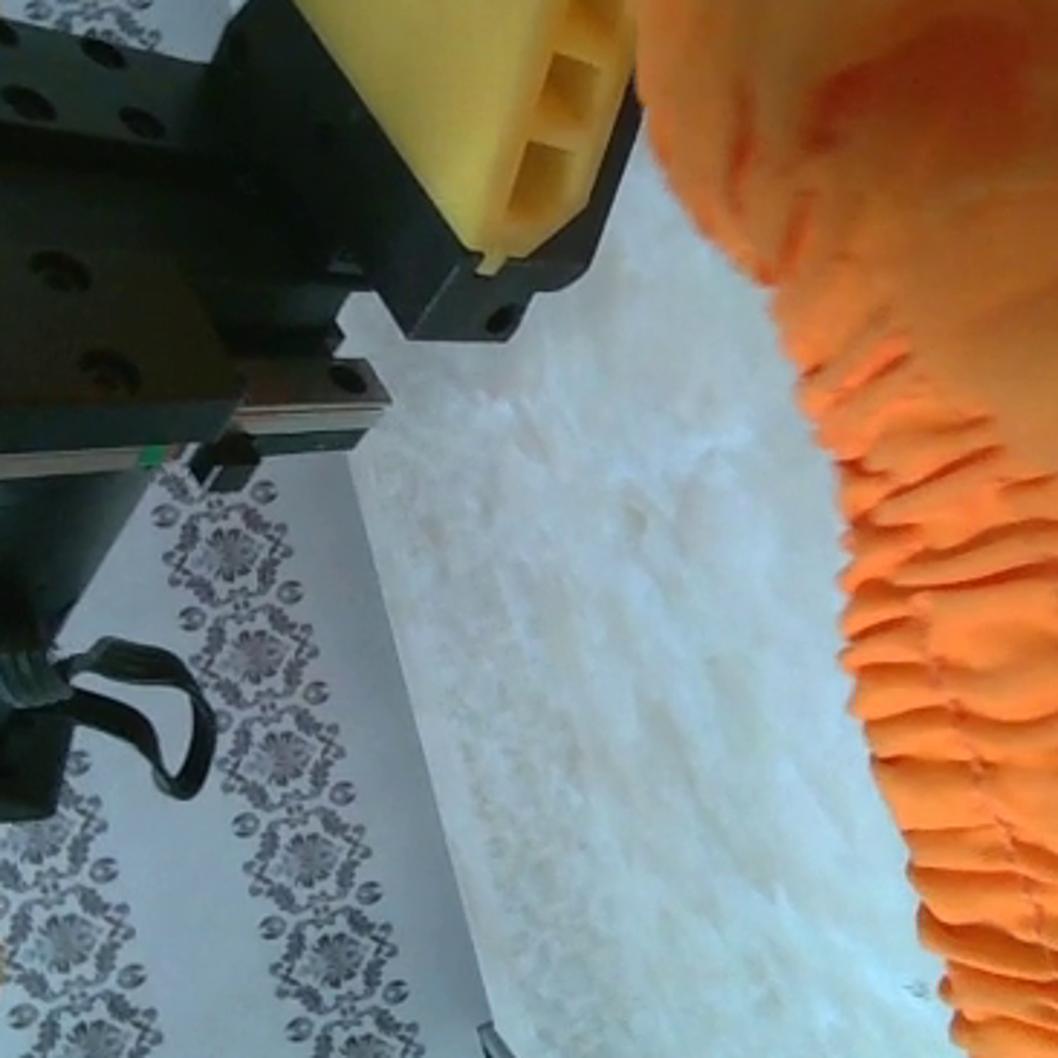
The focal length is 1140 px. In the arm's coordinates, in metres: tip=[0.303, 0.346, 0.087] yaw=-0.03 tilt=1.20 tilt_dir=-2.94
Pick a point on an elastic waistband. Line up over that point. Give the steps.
Elastic waistband: at (1007, 651)
Spot straight below the gripper: (945, 773)
Gap right in the picture: about 0.000 m
Gap up in the picture: about 0.014 m
Picture right, in the arm's axes = (cos(yaw), sin(yaw)) = (cos(-0.03), sin(-0.03)) = (1.000, -0.030)
Picture up, in the arm's axes = (-sin(yaw), cos(yaw)) = (0.030, 1.000)
Move = gap right * picture right + gap up * picture up = 0.000 * (1.000, -0.030) + 0.014 * (0.030, 1.000) = (0.000, 0.014) m
Goal = tip + move = (0.303, 0.346) + (0.000, 0.014) = (0.303, 0.360) m
Distance to move = sqrt(0.000^2 + 0.014^2) = 0.014 m
Lined up already (within 0.02 m)? 0.014 < 0.02, so yes
